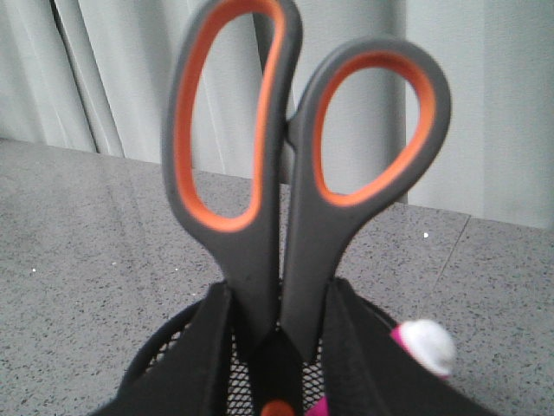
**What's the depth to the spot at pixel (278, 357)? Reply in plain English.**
Along the camera's viewing axis, the spot at pixel (278, 357) is 10.9 cm out.

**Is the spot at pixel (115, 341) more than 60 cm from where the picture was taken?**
Nope.

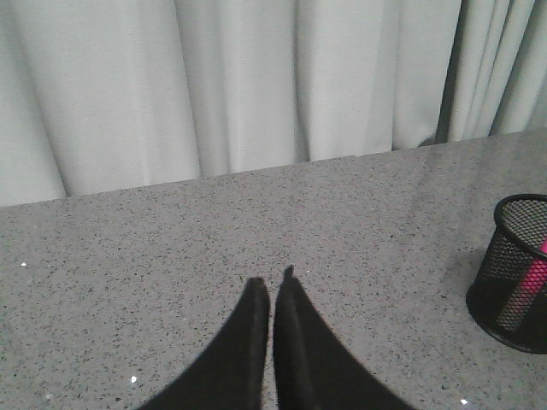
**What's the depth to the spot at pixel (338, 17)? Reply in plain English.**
Along the camera's viewing axis, the spot at pixel (338, 17) is 48.5 cm out.

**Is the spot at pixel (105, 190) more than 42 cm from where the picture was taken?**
Yep.

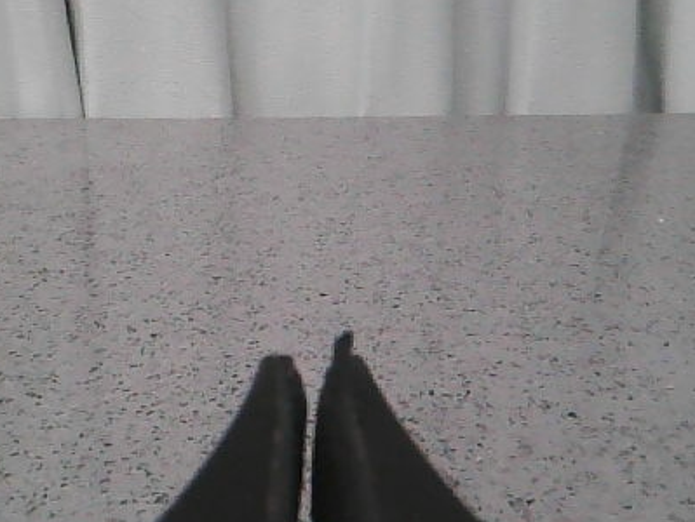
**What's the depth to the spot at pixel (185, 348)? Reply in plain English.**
Along the camera's viewing axis, the spot at pixel (185, 348) is 32.3 cm out.

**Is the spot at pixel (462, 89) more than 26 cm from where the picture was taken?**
Yep.

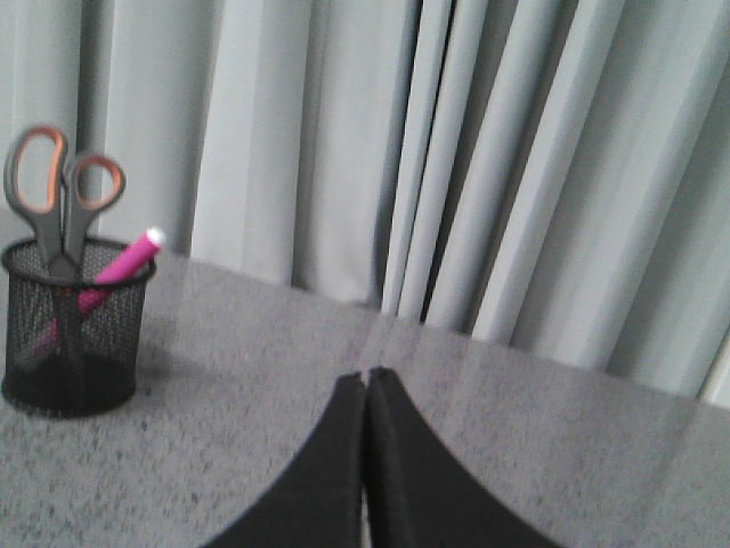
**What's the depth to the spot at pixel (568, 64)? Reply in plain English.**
Along the camera's viewing axis, the spot at pixel (568, 64) is 56.5 cm out.

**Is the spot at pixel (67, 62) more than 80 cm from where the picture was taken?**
Nope.

